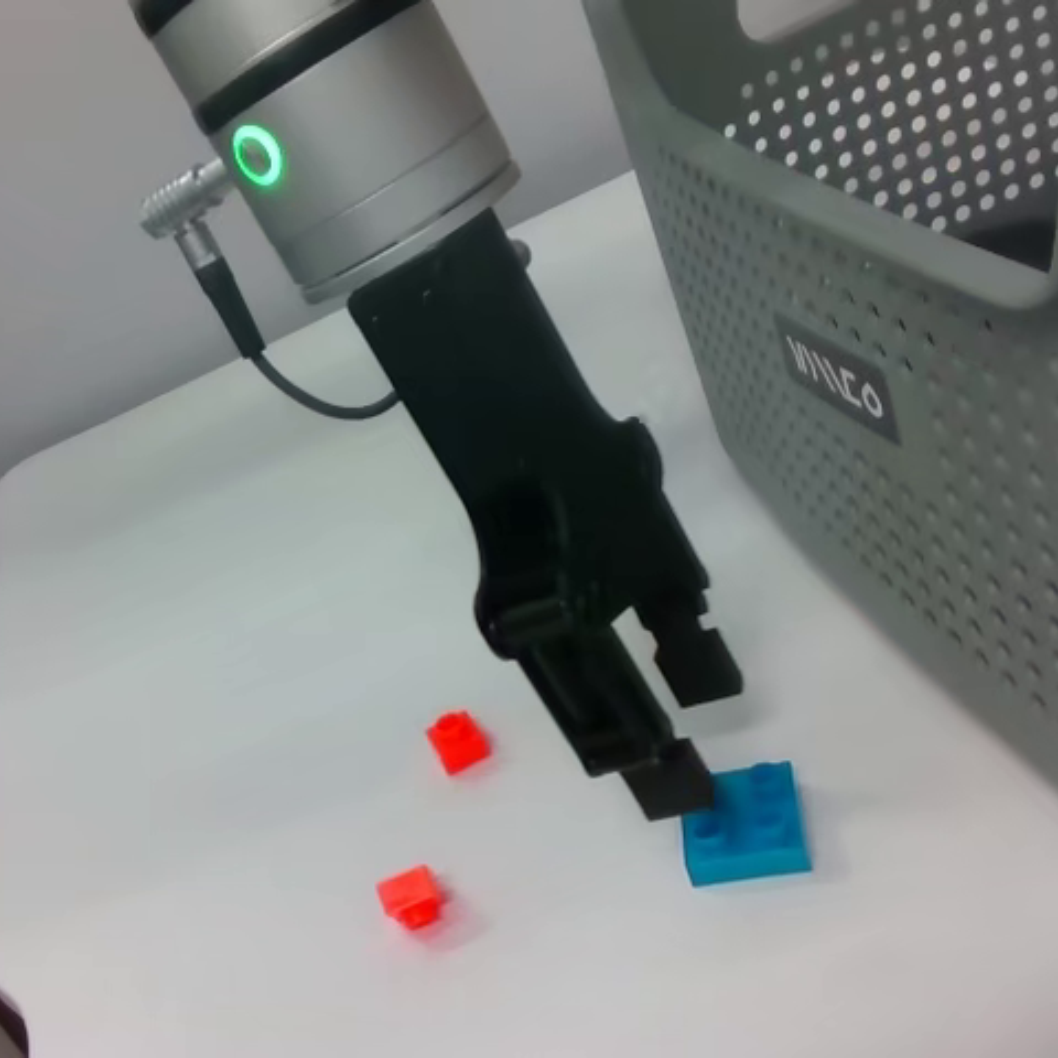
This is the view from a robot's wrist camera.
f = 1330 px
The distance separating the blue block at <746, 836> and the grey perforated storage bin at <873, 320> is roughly 144 mm.
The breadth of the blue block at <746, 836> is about 32 mm.
